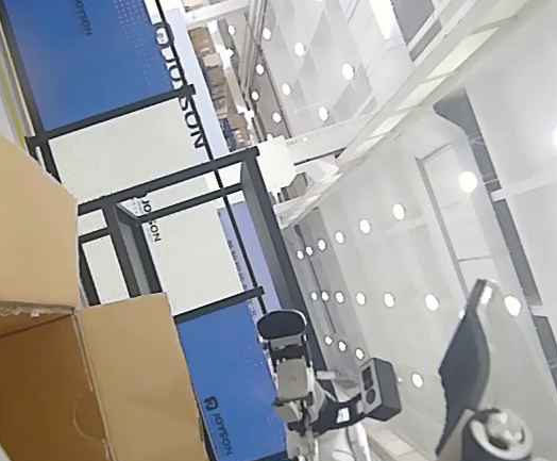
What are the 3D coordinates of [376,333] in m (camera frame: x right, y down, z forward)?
(1.325, 1.397, 6.982)

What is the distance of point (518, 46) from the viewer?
5.042 m

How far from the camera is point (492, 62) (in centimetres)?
528.9

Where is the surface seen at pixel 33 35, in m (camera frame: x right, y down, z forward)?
(-1.740, -1.393, 3.519)

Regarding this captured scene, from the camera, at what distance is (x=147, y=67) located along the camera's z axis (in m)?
3.585

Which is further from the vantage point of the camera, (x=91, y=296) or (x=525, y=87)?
(x=525, y=87)

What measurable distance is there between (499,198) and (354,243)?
1.955 metres

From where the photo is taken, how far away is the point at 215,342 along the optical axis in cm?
323.6

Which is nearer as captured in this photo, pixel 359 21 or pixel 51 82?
pixel 51 82

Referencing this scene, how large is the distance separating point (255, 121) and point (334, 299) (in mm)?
2563

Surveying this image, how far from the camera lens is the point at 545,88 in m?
4.892

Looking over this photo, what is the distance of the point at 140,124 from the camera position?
3.521 m

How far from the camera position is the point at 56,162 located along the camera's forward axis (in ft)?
11.250

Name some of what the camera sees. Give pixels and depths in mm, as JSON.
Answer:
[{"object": "box", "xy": [22, 377], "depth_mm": 494}]

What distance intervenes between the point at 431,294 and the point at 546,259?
5.334 feet

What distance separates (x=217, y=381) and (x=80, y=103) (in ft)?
7.001

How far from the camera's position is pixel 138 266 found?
1221 millimetres

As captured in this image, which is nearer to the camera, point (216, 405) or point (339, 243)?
point (216, 405)
